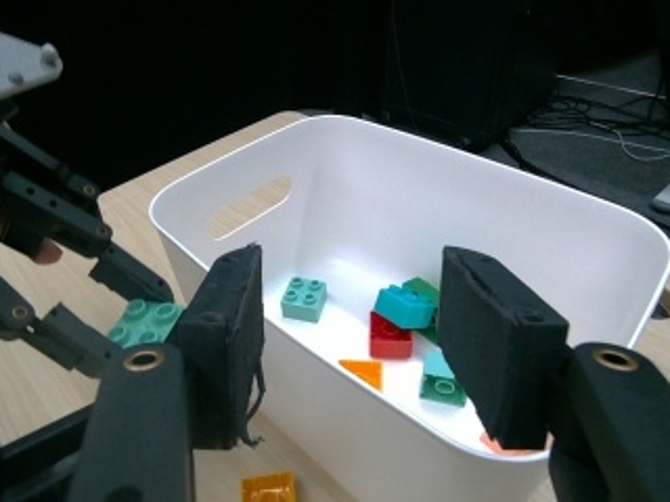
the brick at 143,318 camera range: 20.5 centimetres.
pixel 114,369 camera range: 6.2 centimetres.
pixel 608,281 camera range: 27.1 centimetres.
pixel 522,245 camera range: 30.9 centimetres.
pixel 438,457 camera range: 16.7 centimetres.
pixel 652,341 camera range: 36.9 centimetres.
